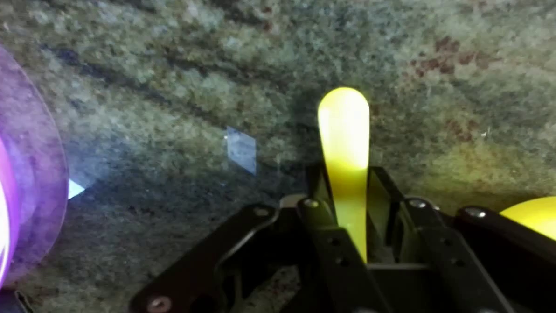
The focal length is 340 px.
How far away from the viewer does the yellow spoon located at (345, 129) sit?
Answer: 14.7 centimeters
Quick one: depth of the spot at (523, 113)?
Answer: 16.2 centimeters
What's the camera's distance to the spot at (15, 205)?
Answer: 15.7 centimeters
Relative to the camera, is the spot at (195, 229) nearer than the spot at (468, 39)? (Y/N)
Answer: N
